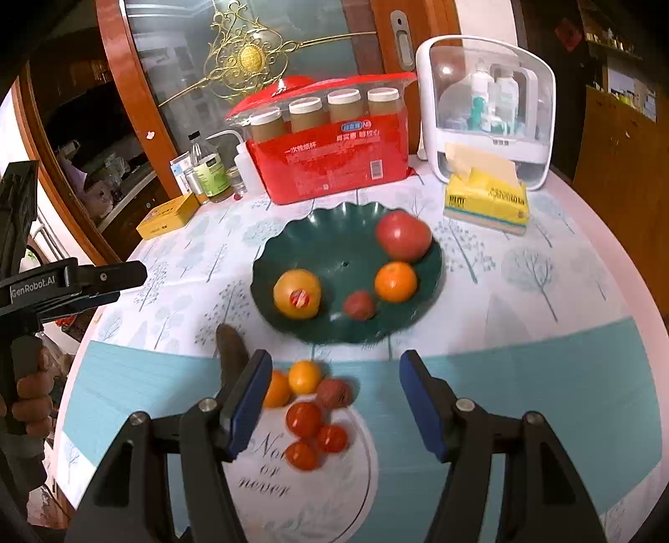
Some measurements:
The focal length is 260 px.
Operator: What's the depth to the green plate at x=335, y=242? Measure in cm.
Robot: Close to 36.6 cm.
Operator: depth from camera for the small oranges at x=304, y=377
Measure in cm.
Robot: The camera is 22.2 cm from the small oranges at x=304, y=377.
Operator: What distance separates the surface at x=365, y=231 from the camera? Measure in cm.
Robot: Roughly 36.8 cm from the viewpoint.
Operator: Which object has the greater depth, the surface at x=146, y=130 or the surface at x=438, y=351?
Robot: The more distant is the surface at x=146, y=130.
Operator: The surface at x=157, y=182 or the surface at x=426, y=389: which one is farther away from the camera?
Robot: The surface at x=157, y=182 is deeper.
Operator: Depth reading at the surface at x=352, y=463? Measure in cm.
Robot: Depth: 18.5 cm.
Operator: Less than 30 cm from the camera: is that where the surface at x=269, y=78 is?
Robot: No
